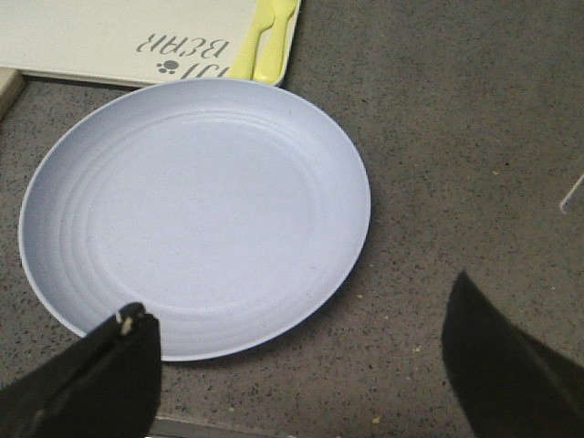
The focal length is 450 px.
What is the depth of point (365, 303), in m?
0.288
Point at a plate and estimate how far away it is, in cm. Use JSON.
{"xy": [207, 201], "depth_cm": 33.0}
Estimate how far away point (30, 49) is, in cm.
42.3
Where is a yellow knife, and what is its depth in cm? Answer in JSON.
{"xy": [242, 67], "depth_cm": 40.7}
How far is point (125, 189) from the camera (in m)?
0.334
